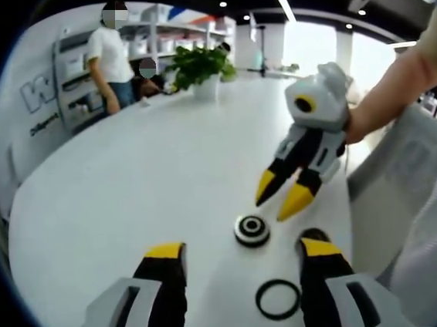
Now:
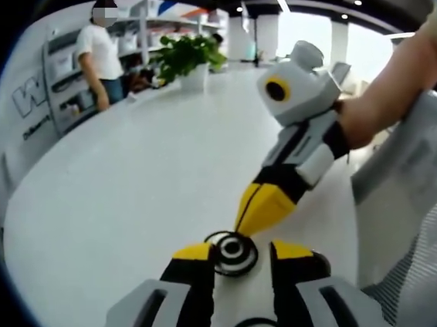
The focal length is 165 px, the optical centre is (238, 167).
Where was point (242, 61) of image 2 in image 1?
[249, 70]
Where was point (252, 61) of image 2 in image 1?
[259, 70]
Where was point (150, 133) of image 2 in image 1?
[170, 136]
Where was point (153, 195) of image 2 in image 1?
[182, 187]
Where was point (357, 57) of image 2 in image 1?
[360, 67]
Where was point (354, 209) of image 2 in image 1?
[346, 201]
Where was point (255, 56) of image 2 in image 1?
[261, 66]
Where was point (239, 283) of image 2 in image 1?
[258, 251]
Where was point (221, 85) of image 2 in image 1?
[231, 95]
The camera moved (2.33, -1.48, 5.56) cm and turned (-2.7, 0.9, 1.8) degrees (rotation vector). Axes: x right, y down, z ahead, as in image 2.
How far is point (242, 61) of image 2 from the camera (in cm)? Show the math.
Match in image 1: (249, 70)
Lens distortion: too large to triangulate
Depth ≈ 167.2 cm
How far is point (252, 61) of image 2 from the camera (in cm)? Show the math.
Match in image 1: (259, 70)
Lens distortion: too large to triangulate
Depth ≈ 168.2 cm
